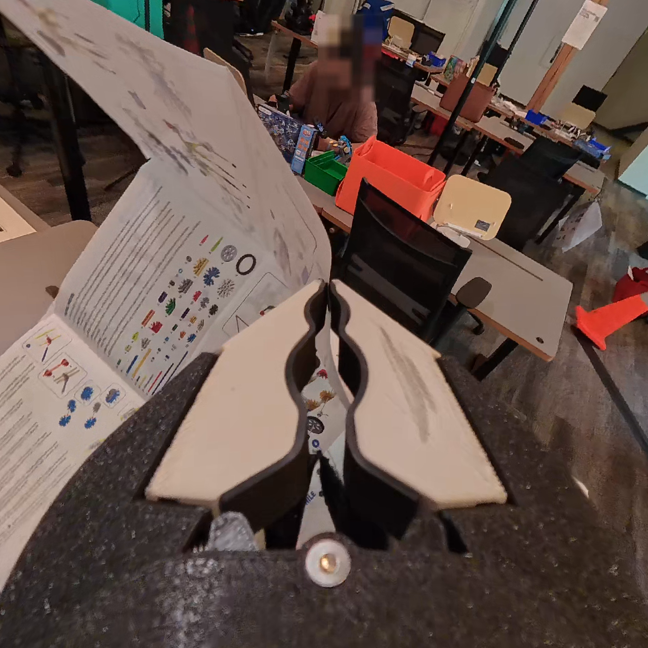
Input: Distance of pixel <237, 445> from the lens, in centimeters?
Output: approximately 7.3 centimeters
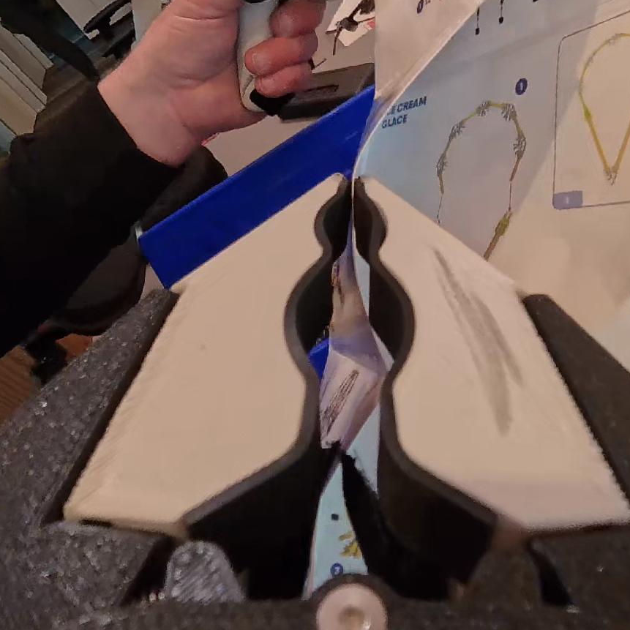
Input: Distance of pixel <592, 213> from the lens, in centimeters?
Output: approximately 15.7 centimeters
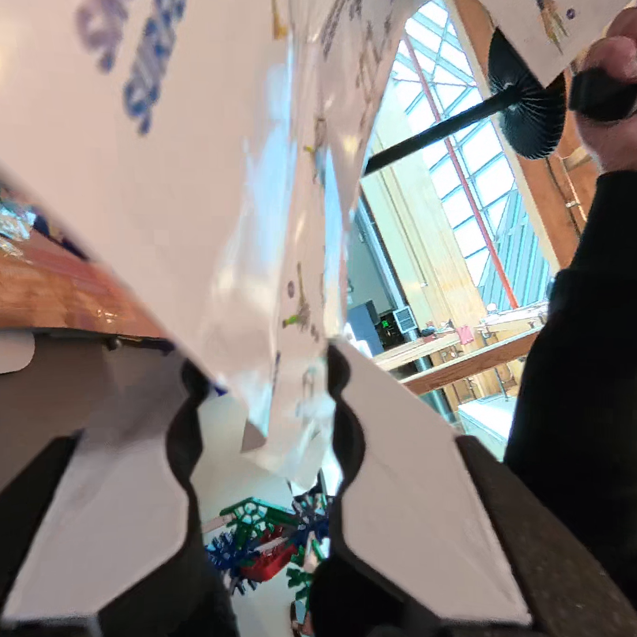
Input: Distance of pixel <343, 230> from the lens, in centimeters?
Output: approximately 15.8 centimeters
